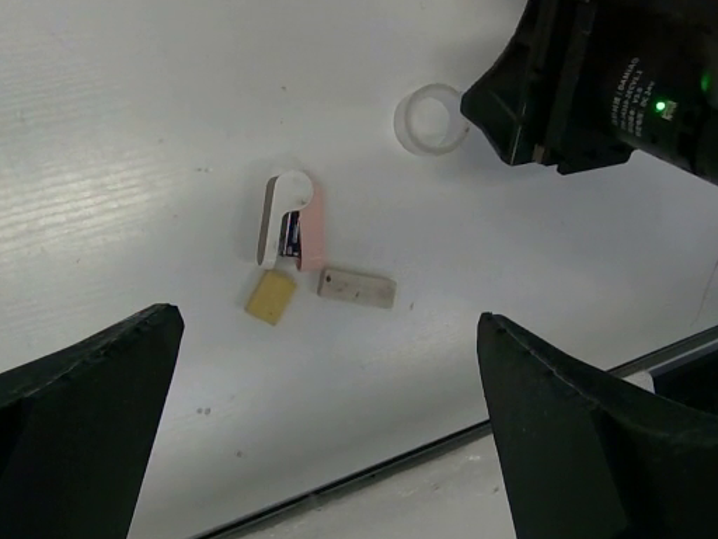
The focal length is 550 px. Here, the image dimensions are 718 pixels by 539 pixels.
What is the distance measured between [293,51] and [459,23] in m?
0.128

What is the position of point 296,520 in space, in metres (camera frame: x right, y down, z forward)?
(-0.045, 0.181, 0.398)

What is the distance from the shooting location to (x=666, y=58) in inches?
8.60

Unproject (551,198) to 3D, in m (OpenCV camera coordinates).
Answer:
(0.155, -0.057, 0.445)

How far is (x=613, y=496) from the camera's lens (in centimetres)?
7.5

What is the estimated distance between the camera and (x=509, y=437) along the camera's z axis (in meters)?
0.121

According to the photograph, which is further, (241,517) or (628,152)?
(241,517)

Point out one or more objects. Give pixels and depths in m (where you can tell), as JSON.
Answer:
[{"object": "ring", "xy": [429, 121]}, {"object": "eraser", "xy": [271, 296], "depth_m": 0.366}]

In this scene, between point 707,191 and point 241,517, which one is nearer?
point 241,517

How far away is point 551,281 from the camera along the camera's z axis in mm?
453

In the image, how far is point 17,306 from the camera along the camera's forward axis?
0.327m

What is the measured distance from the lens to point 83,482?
99 millimetres

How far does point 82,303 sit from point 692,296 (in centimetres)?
50.6

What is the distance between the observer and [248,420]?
0.382 meters

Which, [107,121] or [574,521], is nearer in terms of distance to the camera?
[574,521]

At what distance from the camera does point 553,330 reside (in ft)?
1.506

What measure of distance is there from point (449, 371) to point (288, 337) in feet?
0.431

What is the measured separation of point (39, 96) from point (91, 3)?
6.4cm
